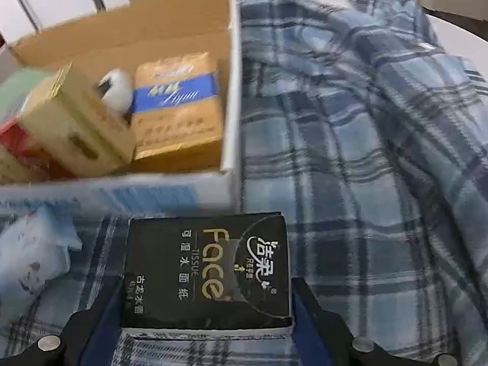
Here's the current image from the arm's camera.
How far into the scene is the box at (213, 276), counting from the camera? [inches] In camera coordinates, the box at (213, 276) has a depth of 4.3 inches.
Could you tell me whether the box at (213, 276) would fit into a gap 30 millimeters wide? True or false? false
